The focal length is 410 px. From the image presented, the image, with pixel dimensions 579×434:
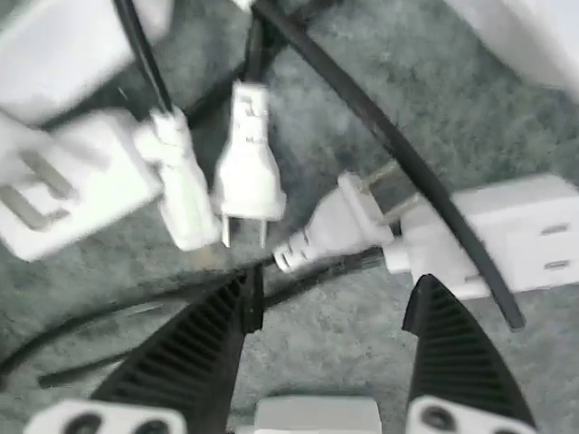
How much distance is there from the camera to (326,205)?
0.131 metres

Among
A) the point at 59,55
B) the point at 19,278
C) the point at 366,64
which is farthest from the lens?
the point at 19,278

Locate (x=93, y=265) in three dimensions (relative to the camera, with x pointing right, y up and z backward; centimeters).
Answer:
(-7.4, -1.7, -14.8)

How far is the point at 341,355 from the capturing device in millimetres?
161

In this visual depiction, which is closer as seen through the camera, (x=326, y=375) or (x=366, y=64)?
(x=366, y=64)

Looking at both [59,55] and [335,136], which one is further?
[335,136]

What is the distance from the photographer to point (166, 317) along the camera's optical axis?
157 mm

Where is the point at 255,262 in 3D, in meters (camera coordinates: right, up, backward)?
(-0.015, -0.016, -0.146)

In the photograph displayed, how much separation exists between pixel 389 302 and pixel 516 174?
6.1 centimetres

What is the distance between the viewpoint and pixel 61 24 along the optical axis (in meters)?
0.095

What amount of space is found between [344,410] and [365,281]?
56 millimetres

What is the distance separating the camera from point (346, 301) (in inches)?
5.93

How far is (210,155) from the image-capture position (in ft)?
0.430

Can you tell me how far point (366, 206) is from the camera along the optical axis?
5.19 inches

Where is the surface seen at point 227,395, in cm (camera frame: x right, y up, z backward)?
(-1.7, -4.4, -10.1)

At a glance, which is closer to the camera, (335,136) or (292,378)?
(335,136)

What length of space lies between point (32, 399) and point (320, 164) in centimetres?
16.1

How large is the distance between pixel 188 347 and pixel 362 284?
0.071m

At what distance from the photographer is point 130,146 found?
11.8cm

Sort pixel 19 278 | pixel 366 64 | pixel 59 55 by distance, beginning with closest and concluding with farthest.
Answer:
pixel 59 55 < pixel 366 64 < pixel 19 278

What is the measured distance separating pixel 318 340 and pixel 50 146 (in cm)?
11.1

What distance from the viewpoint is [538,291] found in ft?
0.481

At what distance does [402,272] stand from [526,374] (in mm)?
70
